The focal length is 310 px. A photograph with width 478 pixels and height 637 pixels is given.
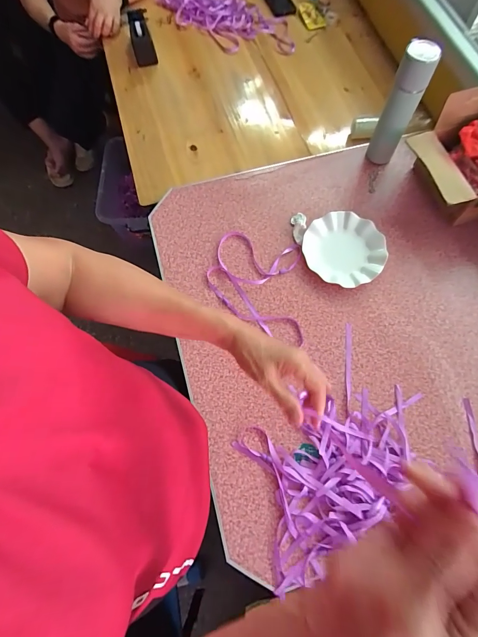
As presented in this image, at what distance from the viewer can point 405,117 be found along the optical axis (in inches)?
25.20

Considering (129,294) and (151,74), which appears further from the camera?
(151,74)

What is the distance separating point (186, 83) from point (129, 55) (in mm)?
230

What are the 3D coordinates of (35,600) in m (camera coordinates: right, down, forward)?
(-0.094, 0.132, 0.155)

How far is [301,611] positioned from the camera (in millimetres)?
213

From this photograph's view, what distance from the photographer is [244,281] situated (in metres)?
0.69

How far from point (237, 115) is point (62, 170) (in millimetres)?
1271

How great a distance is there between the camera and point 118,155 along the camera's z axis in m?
1.46

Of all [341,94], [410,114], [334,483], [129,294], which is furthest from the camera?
[341,94]

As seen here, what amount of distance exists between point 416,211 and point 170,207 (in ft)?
1.94

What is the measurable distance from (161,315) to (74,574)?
255mm

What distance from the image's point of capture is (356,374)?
2.012ft

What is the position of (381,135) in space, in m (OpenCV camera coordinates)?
(0.334, -0.421, 0.698)

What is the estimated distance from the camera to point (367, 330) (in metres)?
0.64

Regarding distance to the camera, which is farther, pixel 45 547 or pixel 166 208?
pixel 166 208

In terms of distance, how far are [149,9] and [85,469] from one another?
4.699 ft

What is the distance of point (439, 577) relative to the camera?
149mm

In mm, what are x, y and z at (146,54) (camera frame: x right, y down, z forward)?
(-265, -784, 962)

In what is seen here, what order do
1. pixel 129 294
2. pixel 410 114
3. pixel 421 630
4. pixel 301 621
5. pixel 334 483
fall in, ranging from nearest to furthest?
pixel 421 630 < pixel 301 621 < pixel 129 294 < pixel 334 483 < pixel 410 114

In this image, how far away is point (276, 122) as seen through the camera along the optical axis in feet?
2.95

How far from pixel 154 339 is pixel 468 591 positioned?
74.4cm

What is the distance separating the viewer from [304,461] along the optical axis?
56.7 cm

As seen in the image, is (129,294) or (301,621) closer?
(301,621)
